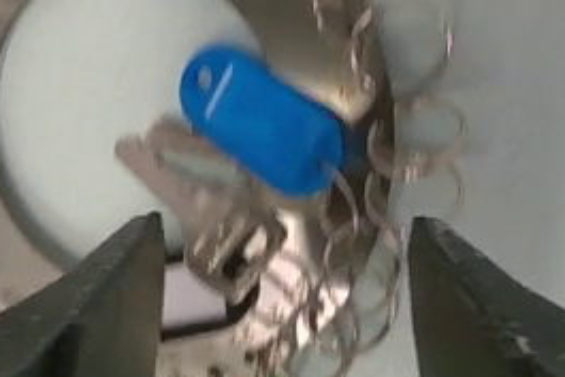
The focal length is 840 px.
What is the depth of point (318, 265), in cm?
20.8
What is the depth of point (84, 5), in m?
0.22
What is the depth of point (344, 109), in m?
0.20
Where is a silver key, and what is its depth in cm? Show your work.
Pixel: (233, 237)
Edge pixels: (115, 148), (264, 269)
Apparent size = sqrt((264 - 115)^2 + (269 - 148)^2) = 192 px
Actual size: about 5.2 cm
Depth = focal length * actual size / apparent size = 840 * 5.2 / 192 = 22.8 cm
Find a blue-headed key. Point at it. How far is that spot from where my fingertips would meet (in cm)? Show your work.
Where the fingertips would meet: pixel (286, 235), depth: about 14.9 cm
Blue-headed key: pixel (267, 124), depth: about 20.0 cm
Ahead = object depth - fingertip depth = 20.0 - 14.9 = 5.1 cm
Right of the fingertips: about -0.5 cm
Down from the fingertips: about -2.1 cm
Distance = sqrt(ahead^2 + right^2 + down^2) = sqrt(5.1^2 + (-0.5)^2 + (-2.1)^2) = 5.5 cm
